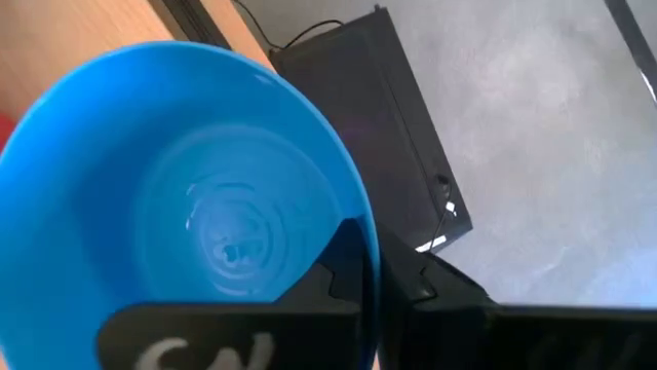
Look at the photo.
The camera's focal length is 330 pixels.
The camera sees the surface at (361, 63) at a depth of 63 centimeters.
The surface at (48, 210) has a depth from the camera of 11 centimeters.
Between the surface at (638, 42) and the surface at (397, 162), the one lying at greater depth is the surface at (638, 42).
The segment joining the surface at (404, 102) and the surface at (361, 63) has a length of 11 centimeters.
From the lens, the surface at (459, 253) is about 124 centimeters away.
The surface at (459, 253) lies at a distance from the surface at (638, 42) of about 115 centimeters.
